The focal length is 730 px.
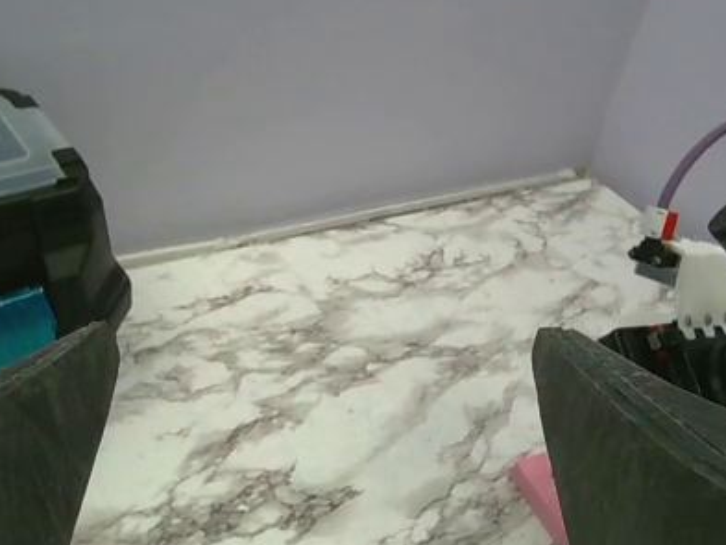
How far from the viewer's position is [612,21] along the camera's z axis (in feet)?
2.964

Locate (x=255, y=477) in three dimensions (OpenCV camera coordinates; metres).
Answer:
(-0.083, 0.159, 0.563)

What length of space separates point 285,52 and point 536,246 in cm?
37.6

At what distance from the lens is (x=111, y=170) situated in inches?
27.16

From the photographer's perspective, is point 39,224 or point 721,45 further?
point 721,45

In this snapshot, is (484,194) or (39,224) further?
(484,194)

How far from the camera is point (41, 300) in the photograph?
48.5cm

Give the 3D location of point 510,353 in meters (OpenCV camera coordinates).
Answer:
(0.145, 0.079, 0.713)

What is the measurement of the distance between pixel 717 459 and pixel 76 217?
0.472m

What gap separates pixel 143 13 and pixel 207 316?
0.920 ft

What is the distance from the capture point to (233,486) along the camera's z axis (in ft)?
1.820

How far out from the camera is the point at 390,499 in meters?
0.564

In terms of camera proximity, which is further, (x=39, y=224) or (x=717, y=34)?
(x=717, y=34)

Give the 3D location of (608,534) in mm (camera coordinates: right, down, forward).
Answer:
(37, 40, 110)

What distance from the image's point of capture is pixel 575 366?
124 millimetres

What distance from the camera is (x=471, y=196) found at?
36.93 inches

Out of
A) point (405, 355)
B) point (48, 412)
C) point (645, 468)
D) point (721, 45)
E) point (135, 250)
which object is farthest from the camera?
point (721, 45)

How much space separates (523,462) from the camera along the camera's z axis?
1.922ft

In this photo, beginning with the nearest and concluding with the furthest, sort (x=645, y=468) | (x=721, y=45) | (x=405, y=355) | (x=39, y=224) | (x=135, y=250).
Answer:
(x=645, y=468) → (x=39, y=224) → (x=405, y=355) → (x=135, y=250) → (x=721, y=45)

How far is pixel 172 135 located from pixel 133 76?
74mm

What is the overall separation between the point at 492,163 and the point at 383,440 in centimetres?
47.4

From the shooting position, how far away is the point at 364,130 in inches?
32.04

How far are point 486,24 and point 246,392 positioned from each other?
1.591ft
